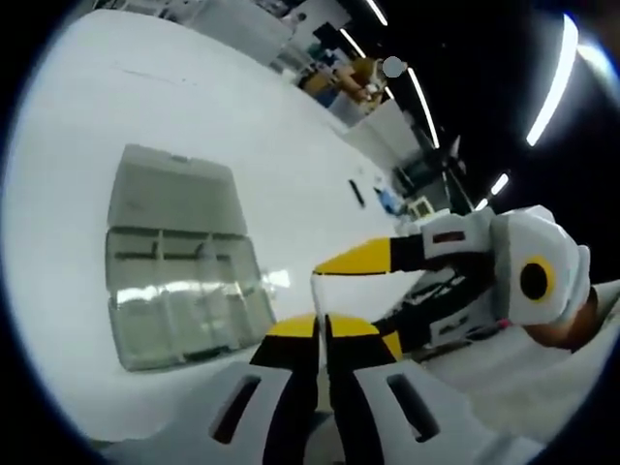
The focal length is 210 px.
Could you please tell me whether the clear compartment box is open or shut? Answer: The clear compartment box is open.
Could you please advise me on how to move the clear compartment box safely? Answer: Please support it from underneath and keep it level so that anything inside stays in its compartment.
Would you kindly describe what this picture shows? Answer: A fisheye view shows grippers with yellow tips over a white tabletop, with a clear compartment box lying open on the left and a cluttered room in the background.
Tell me how far into the scene the white bench at (x=291, y=145) sits, measured from the camera. Answer in m. Format: JSON Answer: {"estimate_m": 0.535}
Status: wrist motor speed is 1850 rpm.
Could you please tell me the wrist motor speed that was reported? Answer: The reported wrist motor speed is 1850 rpm.
